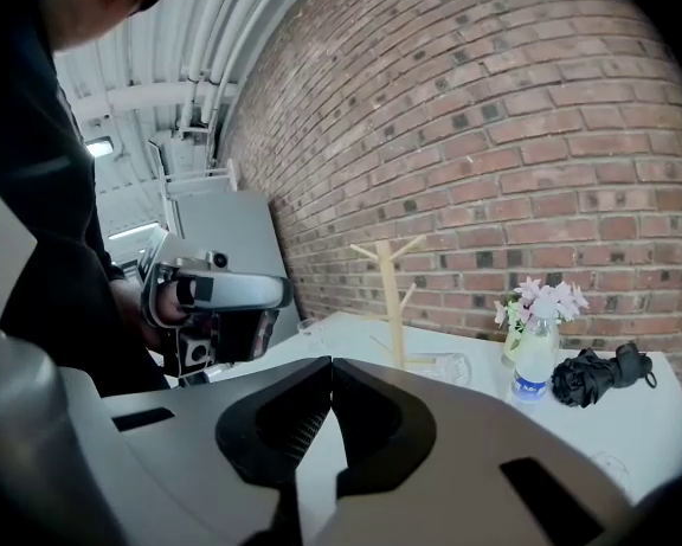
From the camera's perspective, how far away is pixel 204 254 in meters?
0.178

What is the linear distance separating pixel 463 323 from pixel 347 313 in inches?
20.38

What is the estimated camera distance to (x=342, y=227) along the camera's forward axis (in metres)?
0.725

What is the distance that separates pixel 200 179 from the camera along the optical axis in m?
1.196

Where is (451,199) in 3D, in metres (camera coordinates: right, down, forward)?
(0.296, -0.194, 0.417)

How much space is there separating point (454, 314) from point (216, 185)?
6.363 ft

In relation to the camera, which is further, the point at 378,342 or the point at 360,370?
the point at 378,342

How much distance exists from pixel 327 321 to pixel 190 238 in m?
0.790

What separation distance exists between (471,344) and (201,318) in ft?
2.011

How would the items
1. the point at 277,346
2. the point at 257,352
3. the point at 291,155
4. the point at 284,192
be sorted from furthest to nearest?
the point at 284,192 → the point at 291,155 → the point at 277,346 → the point at 257,352

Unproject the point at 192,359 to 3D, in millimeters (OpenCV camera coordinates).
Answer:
(-142, 85, 132)

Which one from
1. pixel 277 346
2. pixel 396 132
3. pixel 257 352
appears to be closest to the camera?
pixel 257 352

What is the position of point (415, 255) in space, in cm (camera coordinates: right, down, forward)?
(23.5, -5.6, 54.5)

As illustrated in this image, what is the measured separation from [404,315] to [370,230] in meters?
0.338

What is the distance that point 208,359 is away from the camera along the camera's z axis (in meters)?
0.153

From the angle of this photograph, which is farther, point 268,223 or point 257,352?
point 268,223

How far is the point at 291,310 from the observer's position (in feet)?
3.627

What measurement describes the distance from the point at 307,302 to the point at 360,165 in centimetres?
85.8

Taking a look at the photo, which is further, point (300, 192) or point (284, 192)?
point (284, 192)

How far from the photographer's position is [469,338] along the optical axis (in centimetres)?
46.5

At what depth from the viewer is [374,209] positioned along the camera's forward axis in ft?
1.943

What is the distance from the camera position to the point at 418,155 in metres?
0.430

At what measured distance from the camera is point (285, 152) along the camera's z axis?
2.741 ft
